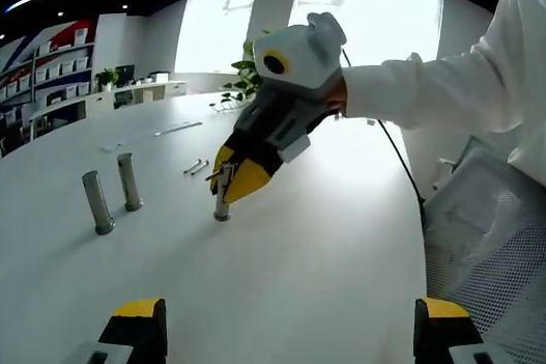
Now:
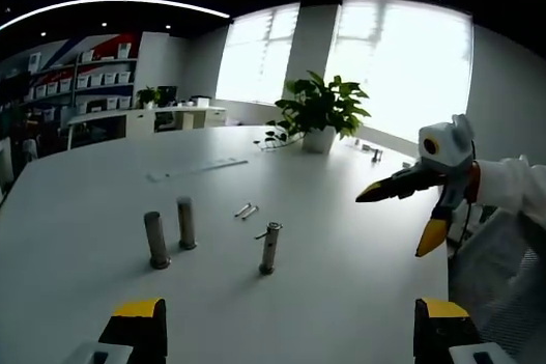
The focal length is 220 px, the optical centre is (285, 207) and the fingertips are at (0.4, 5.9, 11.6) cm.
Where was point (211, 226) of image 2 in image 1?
[160, 185]
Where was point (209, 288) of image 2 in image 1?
[155, 246]
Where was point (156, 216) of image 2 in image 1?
[93, 176]
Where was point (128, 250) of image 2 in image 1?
[76, 221]
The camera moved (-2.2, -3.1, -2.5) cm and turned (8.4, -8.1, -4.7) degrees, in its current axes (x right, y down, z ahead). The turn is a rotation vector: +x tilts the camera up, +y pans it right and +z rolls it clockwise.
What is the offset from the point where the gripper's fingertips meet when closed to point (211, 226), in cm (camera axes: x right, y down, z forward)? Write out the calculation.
In image 1: (160, 185)
Lens distortion: too large to triangulate
Depth ≈ 31.6 cm
Right of the camera ≈ -11.0 cm
Down from the camera ≈ 2.9 cm
From the fingertips = (right, down, depth) - fingertips = (-11.0, 2.9, 31.6) - (0.4, 5.9, 11.6) = (-11.4, -3.0, 20.0) cm
If I closed now, would that point be between the fingertips? no
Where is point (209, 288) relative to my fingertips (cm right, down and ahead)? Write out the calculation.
In image 1: (155, 246)
Lens distortion: too large to triangulate
Depth ≈ 21.2 cm
Right of the camera ≈ -8.0 cm
Down from the camera ≈ 8.7 cm
From the fingertips = (right, down, depth) - fingertips = (-8.0, 8.7, 21.2) - (0.4, 5.9, 11.6) = (-8.4, 2.8, 9.6) cm
If I closed now, would that point be between the fingertips? no
